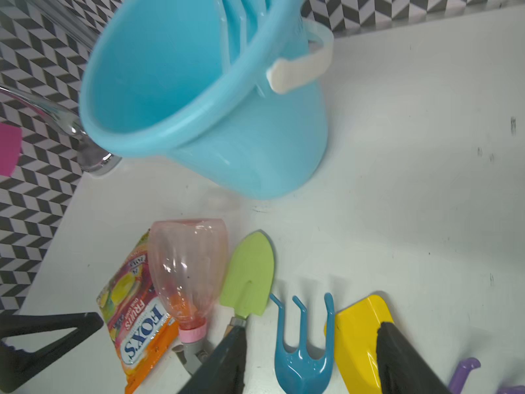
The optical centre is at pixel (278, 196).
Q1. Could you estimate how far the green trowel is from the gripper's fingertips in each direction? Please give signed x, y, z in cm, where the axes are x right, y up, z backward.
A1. (-5.6, -2.9, -18.4)

